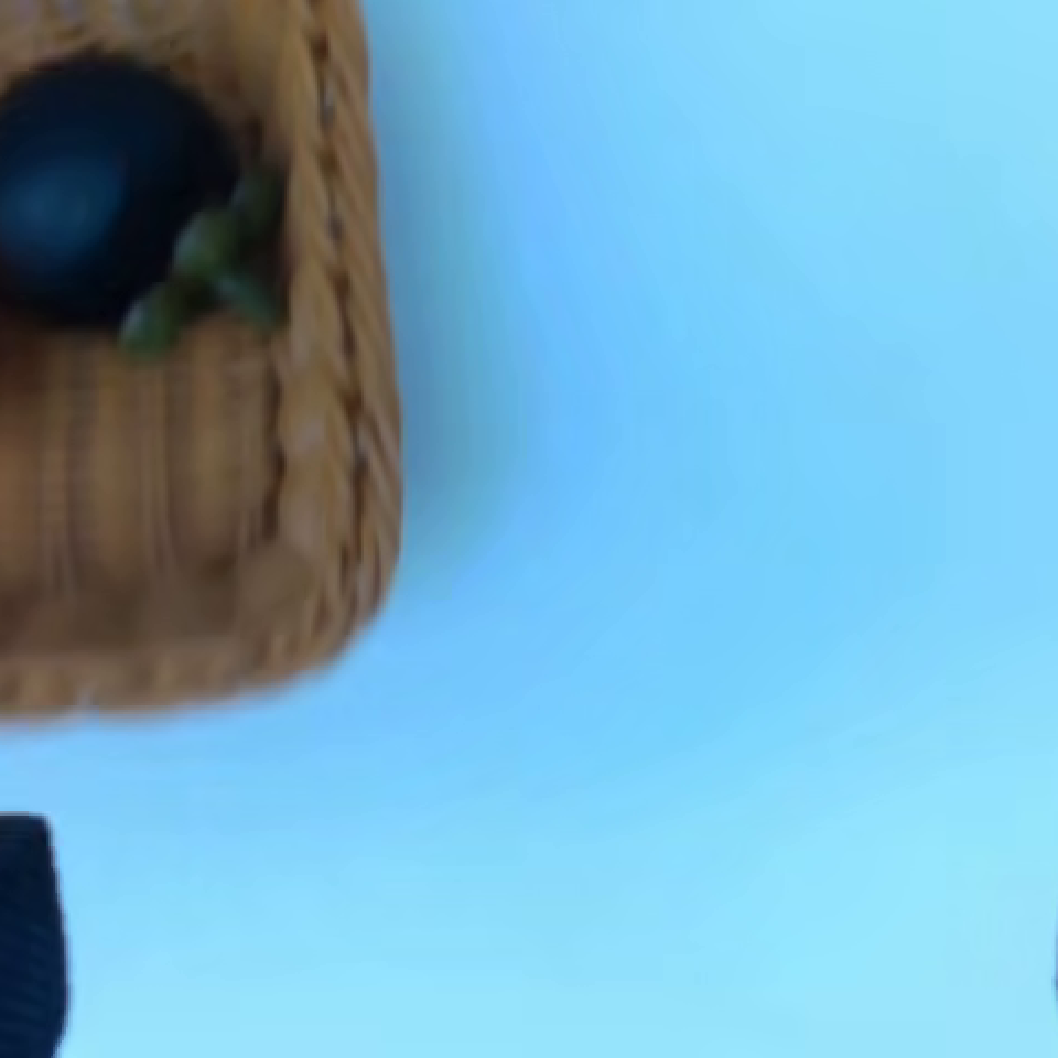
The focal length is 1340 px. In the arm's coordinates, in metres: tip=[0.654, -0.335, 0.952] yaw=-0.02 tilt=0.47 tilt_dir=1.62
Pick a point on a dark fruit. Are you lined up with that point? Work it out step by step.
Dark fruit: pixel (87, 190)
Spot straight below the gripper: (536, 715)
Offset right in the picture ≈ -0.096 m
Offset up in the picture ≈ 0.115 m
Picture right, in the arm's axes = (cos(yaw), sin(yaw)) = (cos(-0.02), sin(-0.02)) = (1.000, -0.020)
Picture up, in the arm's axes = (-sin(yaw), cos(yaw)) = (0.020, 1.000)
Move = offset right × picture right + offset up × picture up = -0.096 × (1.000, -0.020) + 0.115 × (0.020, 1.000) = (-0.094, 0.117) m
Target = tip + move = (0.654, -0.335) + (-0.094, 0.117) = (0.560, -0.218) m
Distance to move = √((-0.094)² + 0.117²) = 0.150 m
Lined up (within 0.02 m)? 0.150 ≥ 0.02, so no
